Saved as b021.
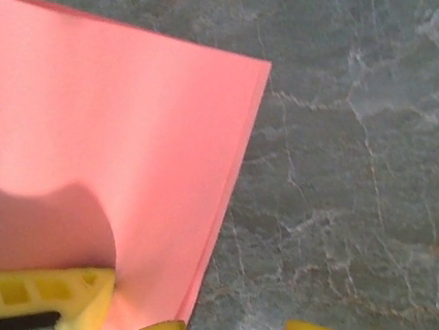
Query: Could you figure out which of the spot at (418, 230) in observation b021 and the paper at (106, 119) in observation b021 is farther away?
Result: The paper at (106, 119) in observation b021.
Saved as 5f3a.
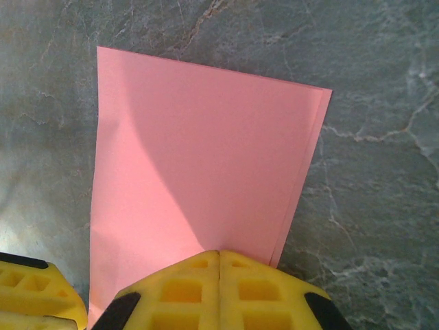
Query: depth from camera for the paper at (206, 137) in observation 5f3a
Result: About 9.1 centimeters.
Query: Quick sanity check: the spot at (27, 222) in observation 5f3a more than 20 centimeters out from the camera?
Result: Yes.
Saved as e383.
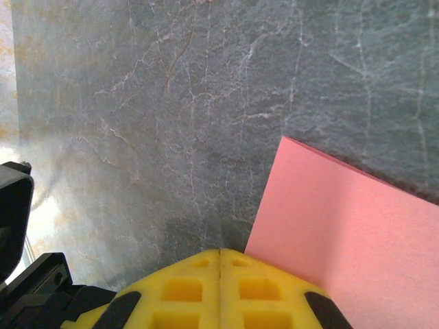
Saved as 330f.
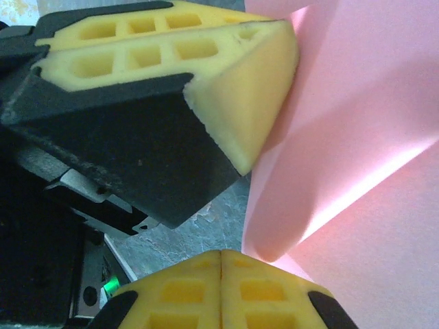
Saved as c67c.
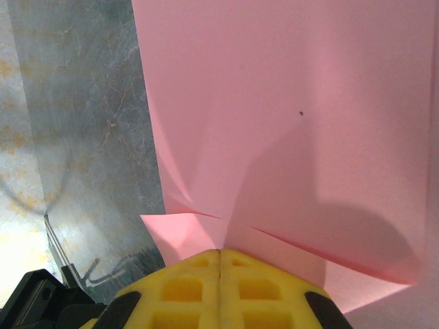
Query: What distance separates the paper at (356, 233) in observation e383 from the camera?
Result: About 6.1 centimeters.
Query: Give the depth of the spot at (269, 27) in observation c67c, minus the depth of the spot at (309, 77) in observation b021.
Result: -4.8 centimeters.
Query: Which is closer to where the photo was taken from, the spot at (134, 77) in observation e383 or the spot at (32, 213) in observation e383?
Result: The spot at (134, 77) in observation e383.
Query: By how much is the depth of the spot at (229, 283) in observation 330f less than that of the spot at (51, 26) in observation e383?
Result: 16.8 centimeters.
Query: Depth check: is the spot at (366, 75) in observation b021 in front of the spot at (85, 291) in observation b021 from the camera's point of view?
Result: Yes.
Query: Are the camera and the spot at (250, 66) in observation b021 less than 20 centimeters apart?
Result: Yes.
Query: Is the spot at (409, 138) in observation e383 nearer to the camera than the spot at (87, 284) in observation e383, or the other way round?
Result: The spot at (409, 138) in observation e383.
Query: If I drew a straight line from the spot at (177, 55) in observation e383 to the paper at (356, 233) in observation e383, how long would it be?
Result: About 8.9 centimeters.
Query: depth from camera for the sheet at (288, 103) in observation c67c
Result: About 6.5 centimeters.
